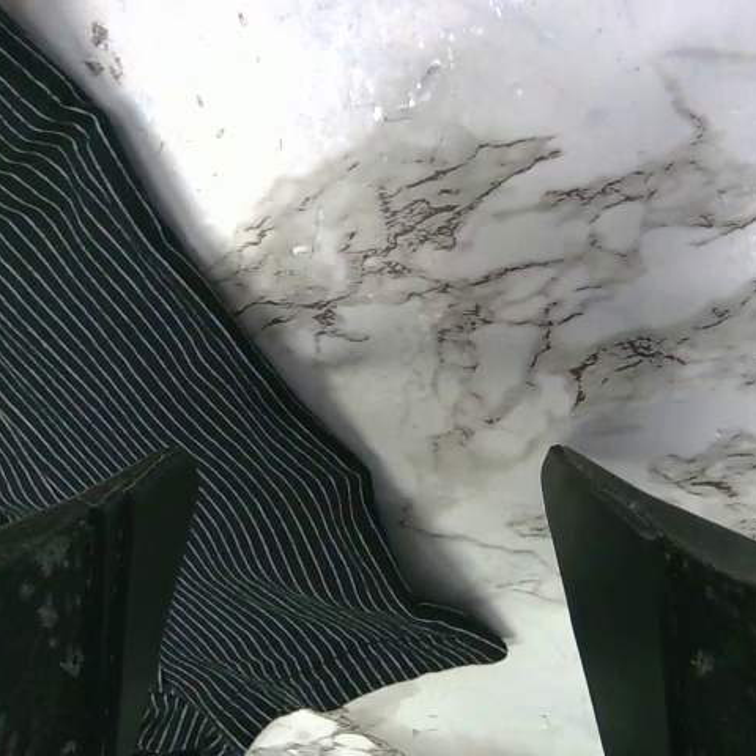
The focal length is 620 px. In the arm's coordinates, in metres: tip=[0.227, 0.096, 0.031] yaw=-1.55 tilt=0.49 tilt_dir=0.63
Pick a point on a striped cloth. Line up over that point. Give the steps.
Striped cloth: at (60, 347)
Where the gripper would land: (392, 422)
Error right in the image ≈ -0.097 m
Error up in the image ≈ 0.016 m
Image right, in the arm's axes = (cos(yaw), sin(yaw)) = (cos(-1.55), sin(-1.55)) = (0.021, -1.000)
Image up, in the arm's axes = (-sin(yaw), cos(yaw)) = (1.000, 0.021)
Move = error right × image right + error up × image up = -0.097 × (0.021, -1.000) + 0.016 × (1.000, 0.021) = (0.014, 0.097) m
Target = tip + move = (0.227, 0.096) + (0.014, 0.097) = (0.241, 0.193) m
Distance to move = √(0.014² + 0.097²) = 0.098 m
Lined up before the move (within 0.02 m)? 0.098 ≥ 0.02, so no
